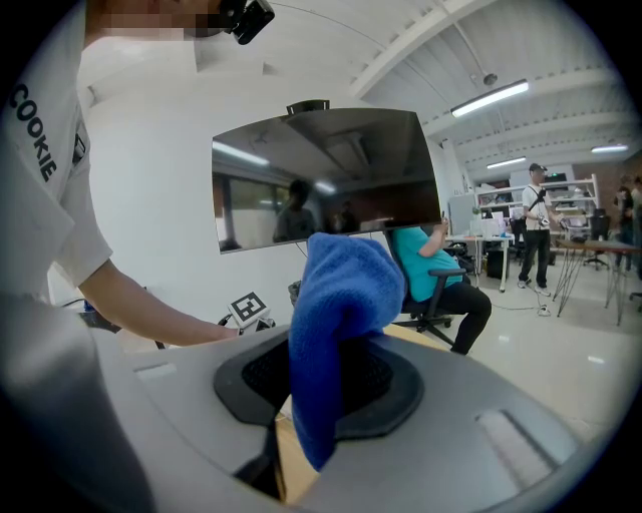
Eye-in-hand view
**Question:** Please tell me the depth of the cloth near column 339, row 292 as seen from the camera. Use inches. Number only.
**Answer:** 3.0

**Question:** Please tell me the depth of the point at column 366, row 269 as seen from the camera. Use inches. Number only.
**Answer:** 3.4

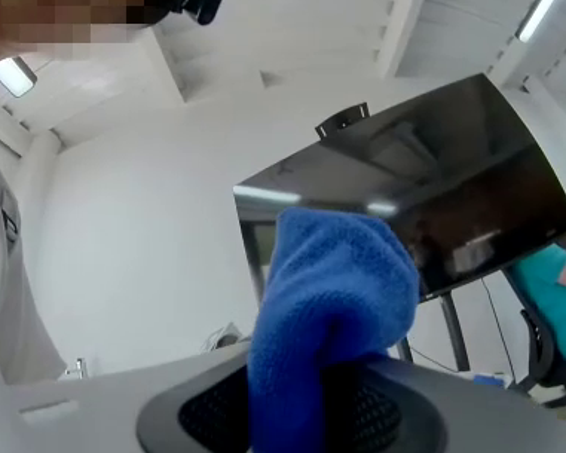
**Question:** Please tell me the depth of the point at column 327, row 129 as seen from the camera. Use inches. Number only.
**Answer:** 37.4

**Question:** Please tell me the depth of the cloth near column 321, row 337 as seen from the camera. Use inches. Number only.
**Answer:** 2.8

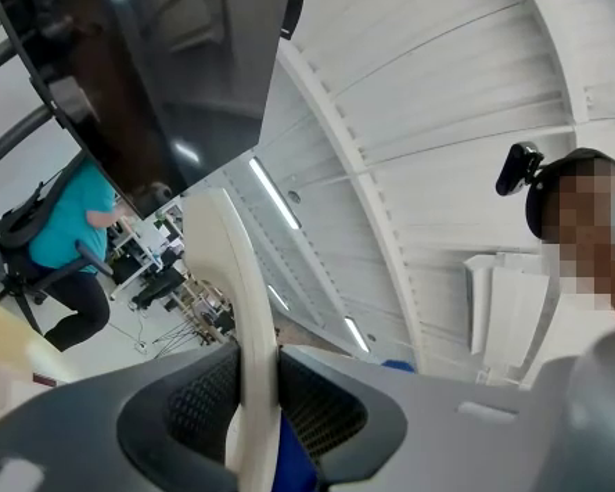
**Question:** Please tell me the depth of the handset near column 247, row 341 as seen from the camera. Use inches. Number only.
**Answer:** 3.6

**Question:** Please tell me the depth of the point at column 441, row 227 as seen from the camera. Use inches. Number only.
**Answer:** 78.6

